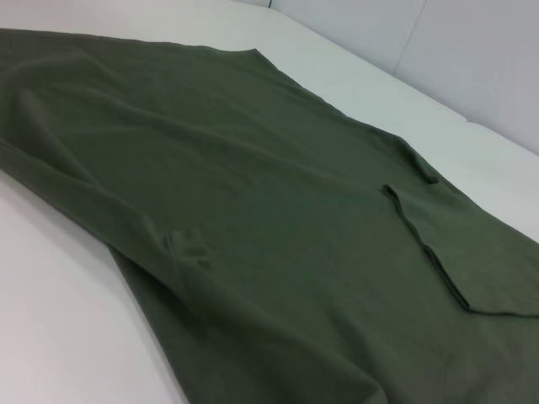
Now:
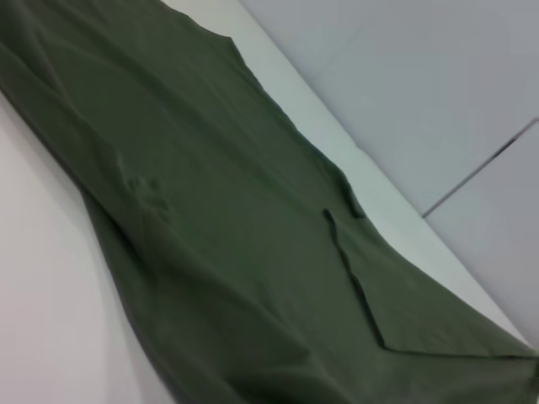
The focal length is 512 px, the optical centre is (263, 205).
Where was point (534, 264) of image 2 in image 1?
out of view
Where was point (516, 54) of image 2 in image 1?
out of view
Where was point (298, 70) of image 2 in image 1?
[377, 64]
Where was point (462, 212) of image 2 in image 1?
out of view
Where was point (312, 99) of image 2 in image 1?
[402, 91]
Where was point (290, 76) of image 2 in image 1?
[371, 76]
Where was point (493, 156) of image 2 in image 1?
out of view
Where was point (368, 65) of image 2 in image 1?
[450, 33]
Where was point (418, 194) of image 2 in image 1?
out of view
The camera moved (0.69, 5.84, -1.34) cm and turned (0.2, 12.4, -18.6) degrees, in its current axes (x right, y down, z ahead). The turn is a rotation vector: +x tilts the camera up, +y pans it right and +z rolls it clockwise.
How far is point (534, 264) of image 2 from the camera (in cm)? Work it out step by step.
Match in image 1: out of view, so can't triangulate
Depth ≈ 83.3 cm
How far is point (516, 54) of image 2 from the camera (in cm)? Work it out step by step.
Match in image 1: out of view, so can't triangulate
Depth ≈ 86.5 cm
